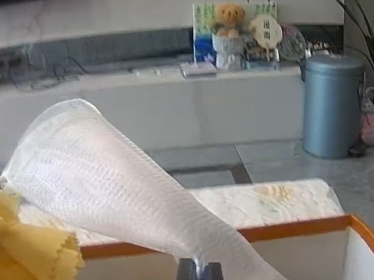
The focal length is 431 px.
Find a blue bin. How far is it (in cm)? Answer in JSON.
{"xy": [332, 105], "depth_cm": 160.0}
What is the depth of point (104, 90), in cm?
168.7
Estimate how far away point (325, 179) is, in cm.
155.1
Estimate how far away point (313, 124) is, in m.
1.690
